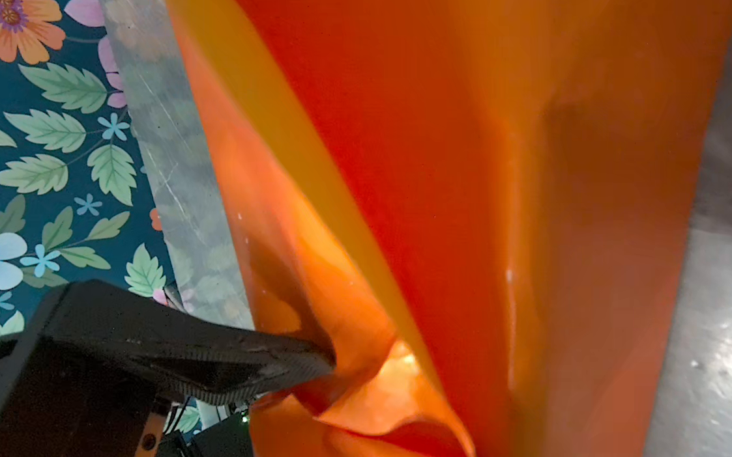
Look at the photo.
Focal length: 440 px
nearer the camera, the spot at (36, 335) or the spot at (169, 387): The spot at (36, 335)
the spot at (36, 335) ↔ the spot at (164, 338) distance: 1.5in
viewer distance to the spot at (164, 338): 5.6in
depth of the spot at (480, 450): 3.3in
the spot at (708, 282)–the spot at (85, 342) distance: 7.2in
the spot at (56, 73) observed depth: 25.0in
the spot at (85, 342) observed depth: 5.8in
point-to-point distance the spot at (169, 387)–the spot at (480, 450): 5.3in
